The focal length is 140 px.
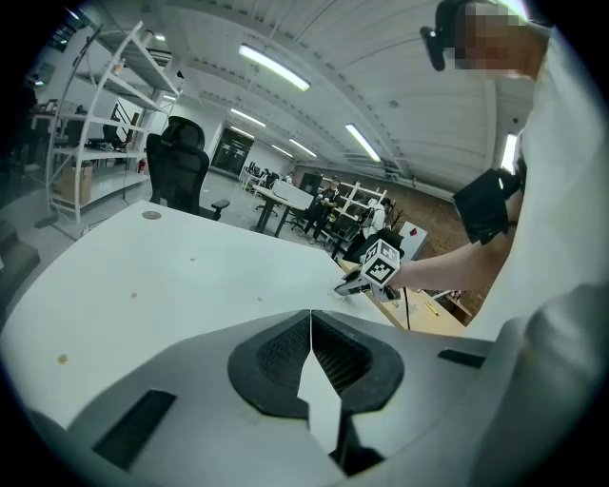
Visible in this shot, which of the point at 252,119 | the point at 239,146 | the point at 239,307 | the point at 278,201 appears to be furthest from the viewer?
the point at 239,146

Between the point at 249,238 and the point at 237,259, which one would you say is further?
the point at 249,238

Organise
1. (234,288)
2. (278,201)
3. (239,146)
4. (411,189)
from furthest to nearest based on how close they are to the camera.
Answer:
1. (239,146)
2. (411,189)
3. (278,201)
4. (234,288)

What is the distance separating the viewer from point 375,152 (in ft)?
8.409

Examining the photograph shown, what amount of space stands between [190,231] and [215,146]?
5.891m

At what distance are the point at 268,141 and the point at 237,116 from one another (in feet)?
4.782

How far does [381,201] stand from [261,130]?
460.7 centimetres

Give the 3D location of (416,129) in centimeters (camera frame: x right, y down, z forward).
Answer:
(178.6, -184.1, 164.4)

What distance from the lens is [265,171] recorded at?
469.4 centimetres

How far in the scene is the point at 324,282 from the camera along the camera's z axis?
0.448 meters

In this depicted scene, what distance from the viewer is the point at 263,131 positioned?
4.219 metres

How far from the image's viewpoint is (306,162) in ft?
15.854

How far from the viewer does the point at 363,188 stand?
3.758 metres

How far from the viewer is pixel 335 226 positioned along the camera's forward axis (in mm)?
3796

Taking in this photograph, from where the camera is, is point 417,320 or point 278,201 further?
point 278,201

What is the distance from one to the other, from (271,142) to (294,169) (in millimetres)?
1308

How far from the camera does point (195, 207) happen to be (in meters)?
0.764

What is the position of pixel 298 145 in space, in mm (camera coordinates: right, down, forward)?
(-309, -3412, 4478)

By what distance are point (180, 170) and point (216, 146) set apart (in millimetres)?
5365

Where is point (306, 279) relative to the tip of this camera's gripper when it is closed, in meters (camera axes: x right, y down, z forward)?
(-0.009, 0.057, 0.306)

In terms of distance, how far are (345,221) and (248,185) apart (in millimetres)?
3717

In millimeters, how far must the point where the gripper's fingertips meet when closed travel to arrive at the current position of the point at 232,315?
171

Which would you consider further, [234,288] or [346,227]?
[346,227]

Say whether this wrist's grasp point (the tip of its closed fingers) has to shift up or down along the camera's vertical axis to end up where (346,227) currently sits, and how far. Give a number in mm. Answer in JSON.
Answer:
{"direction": "up", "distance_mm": 427}

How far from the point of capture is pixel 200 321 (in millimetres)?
162

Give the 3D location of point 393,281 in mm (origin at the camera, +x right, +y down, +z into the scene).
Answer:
(213, 97, 317)

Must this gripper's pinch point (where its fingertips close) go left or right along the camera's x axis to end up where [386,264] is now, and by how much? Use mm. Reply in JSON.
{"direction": "right", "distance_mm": 167}
